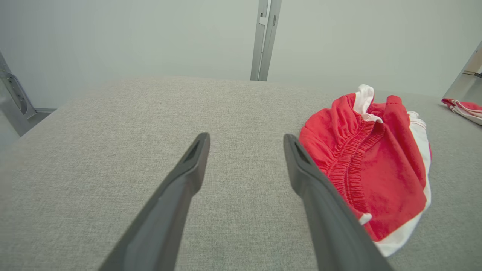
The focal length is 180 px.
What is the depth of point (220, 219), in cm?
17.9
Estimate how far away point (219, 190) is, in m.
0.20
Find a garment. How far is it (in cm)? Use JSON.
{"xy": [363, 140], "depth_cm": 24.4}
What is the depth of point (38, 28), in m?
0.62
